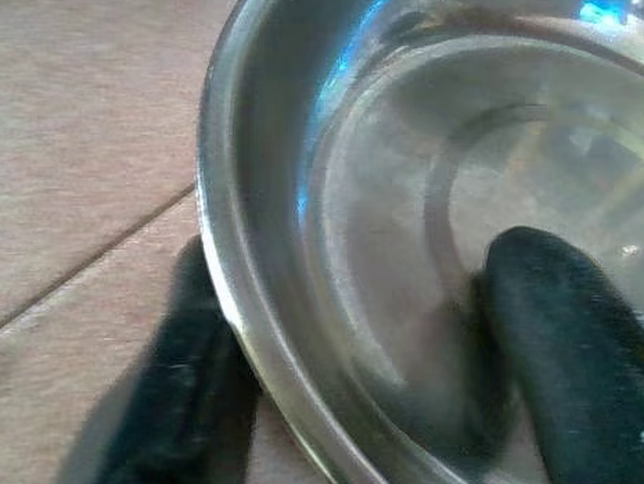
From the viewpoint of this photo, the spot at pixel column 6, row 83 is 0.123 meters away.
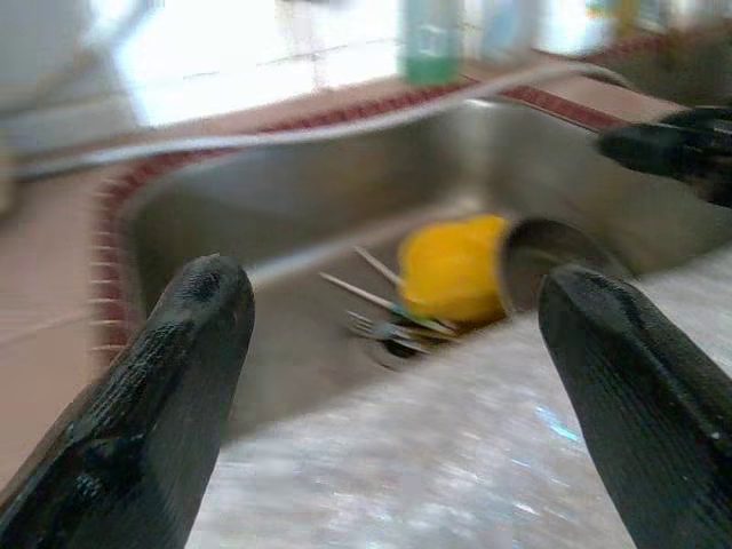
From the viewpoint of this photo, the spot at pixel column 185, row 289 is 0.084 meters away.
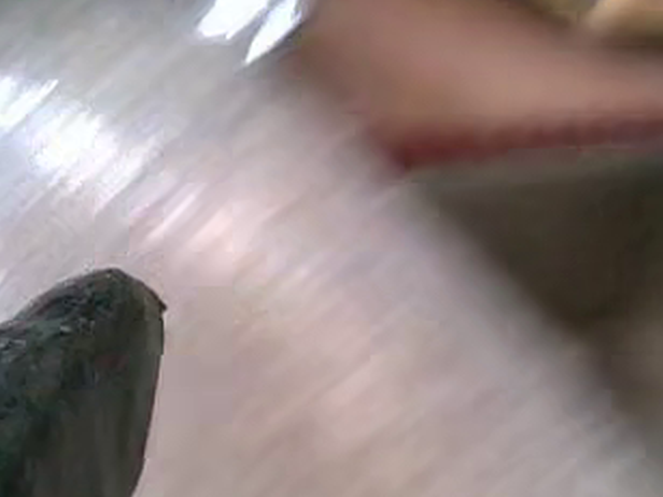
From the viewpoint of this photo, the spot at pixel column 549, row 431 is 0.178 meters away.
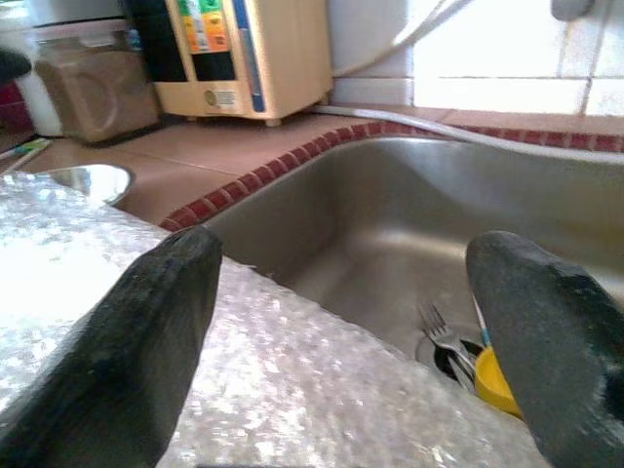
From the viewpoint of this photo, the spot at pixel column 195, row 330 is 0.081 meters away.
